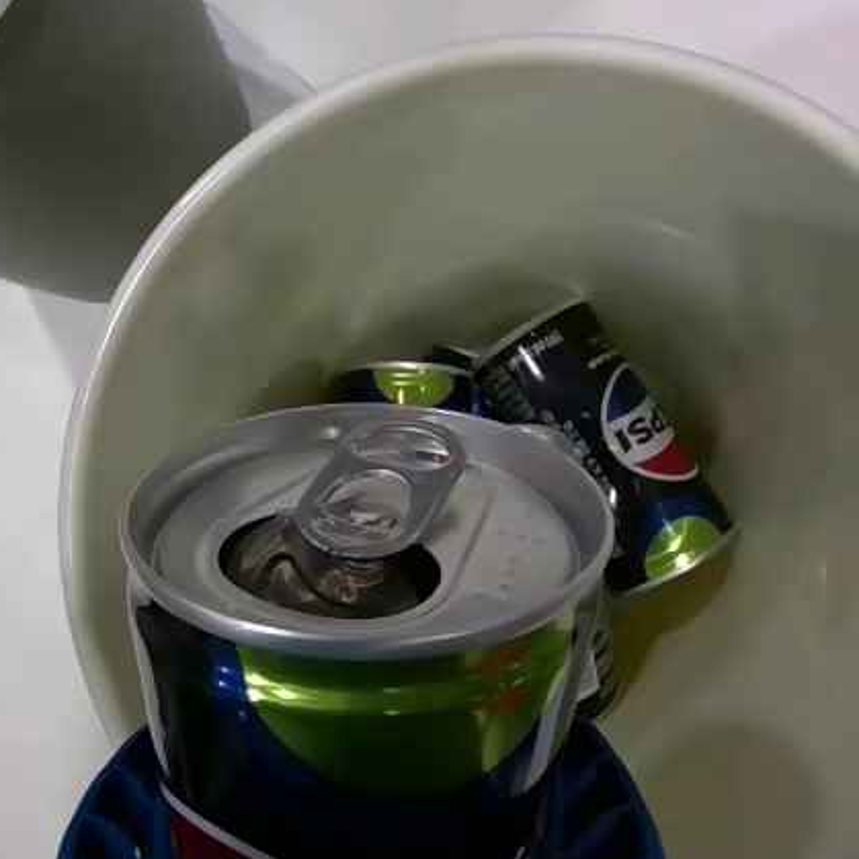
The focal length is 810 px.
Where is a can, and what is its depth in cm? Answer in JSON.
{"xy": [663, 509], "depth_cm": 28.1}
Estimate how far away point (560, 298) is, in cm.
30.1
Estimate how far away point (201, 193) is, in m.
0.188
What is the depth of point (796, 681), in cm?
23.0
